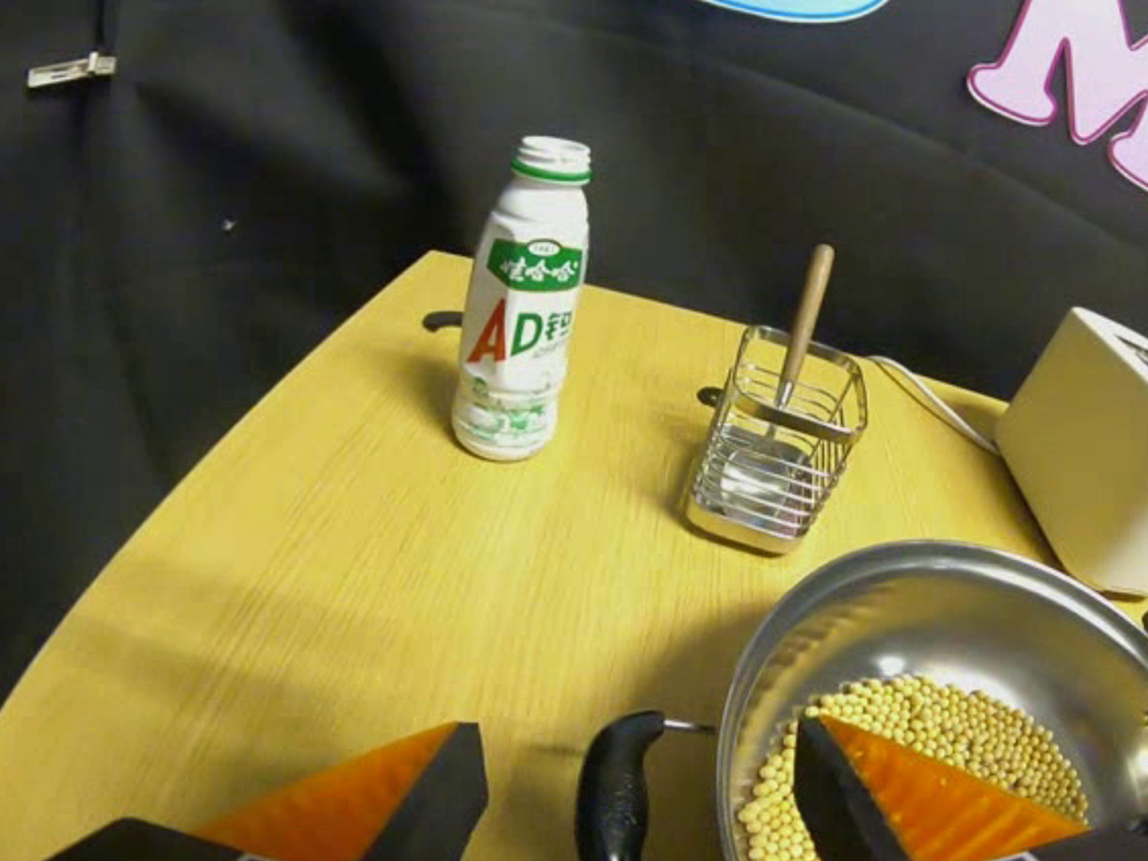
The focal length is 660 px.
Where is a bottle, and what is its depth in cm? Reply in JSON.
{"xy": [528, 273], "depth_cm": 29.8}
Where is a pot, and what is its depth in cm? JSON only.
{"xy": [961, 613], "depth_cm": 29.4}
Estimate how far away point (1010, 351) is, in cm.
75.3
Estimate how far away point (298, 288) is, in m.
0.64
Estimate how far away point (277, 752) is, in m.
0.19
